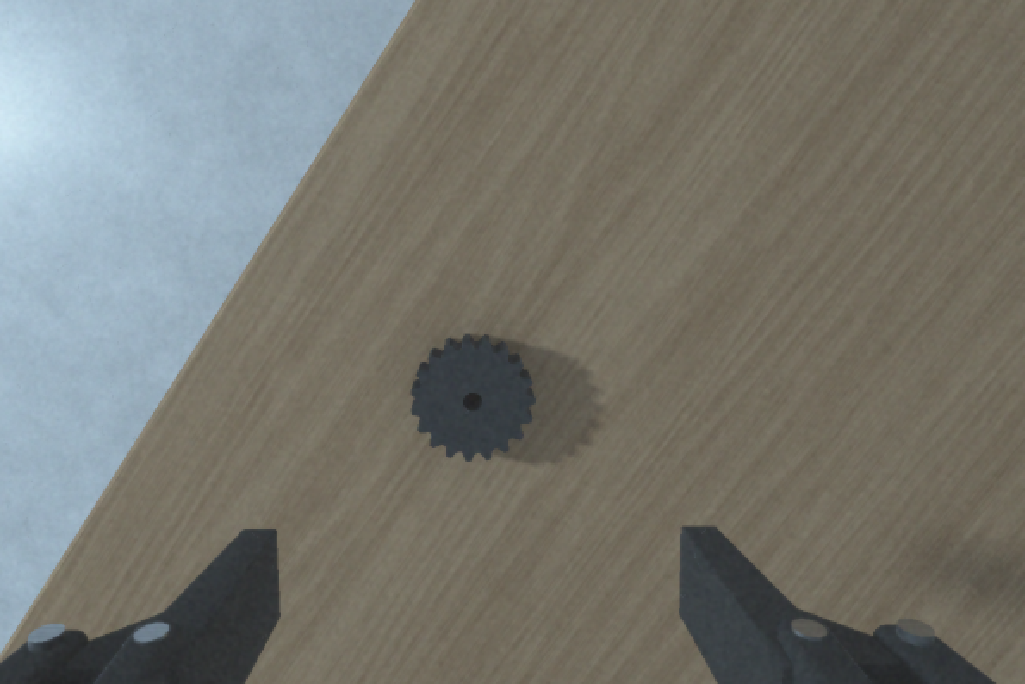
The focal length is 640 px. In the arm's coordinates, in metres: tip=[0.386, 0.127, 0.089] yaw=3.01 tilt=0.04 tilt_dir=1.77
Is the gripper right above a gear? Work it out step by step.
Gear: pixel (472, 416)
Going straight down, the gripper lands at: (474, 424)
Offset right in the picture ≈ 0.000 m
Offset up in the picture ≈ 0.003 m
Picture right, in the arm's axes = (cos(yaw), sin(yaw)) = (cos(3.01), sin(3.01)) = (-0.991, 0.131)
Picture up, in the arm's axes = (-sin(yaw), cos(yaw)) = (-0.131, -0.991)
Move = offset right × picture right + offset up × picture up = 0.000 × (-0.991, 0.131) + 0.003 × (-0.131, -0.991) = (0.000, -0.003) m
Target = tip + move = (0.386, 0.127) + (0.000, -0.003) = (0.386, 0.124) m
Distance to move = √(0.000² + (-0.003)²) = 0.003 m
Lined up (within 0.02 m)? 0.003 < 0.02, so yes
